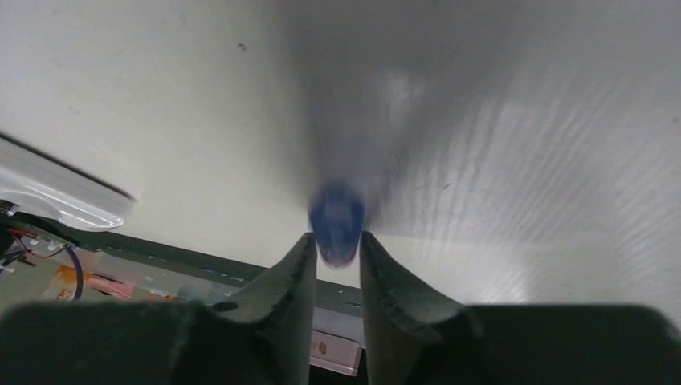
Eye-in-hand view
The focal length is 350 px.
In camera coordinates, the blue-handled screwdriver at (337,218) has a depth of 5.6 inches.
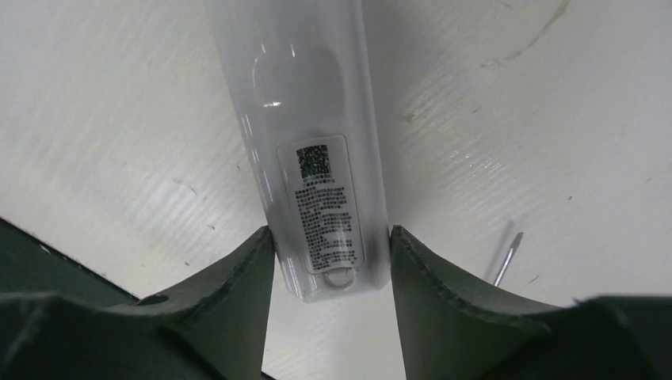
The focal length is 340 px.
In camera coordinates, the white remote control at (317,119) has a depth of 4.6 inches.
